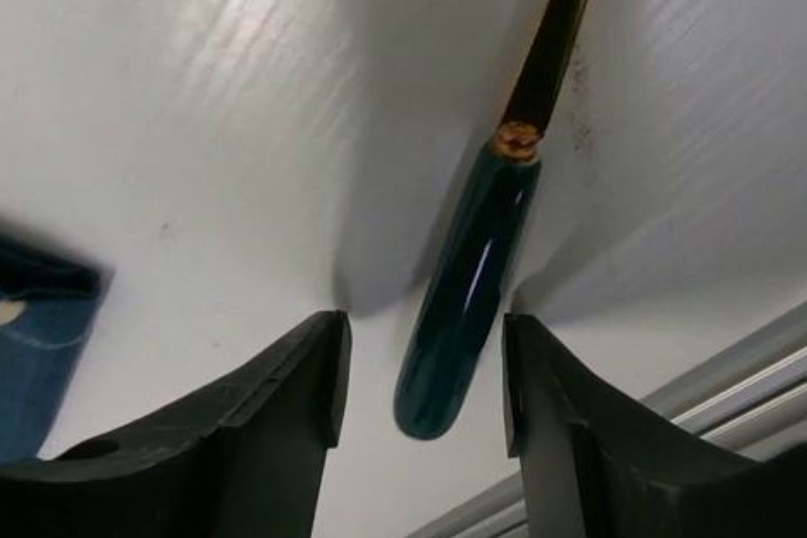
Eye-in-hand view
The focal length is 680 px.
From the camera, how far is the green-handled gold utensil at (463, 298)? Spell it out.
Five inches.

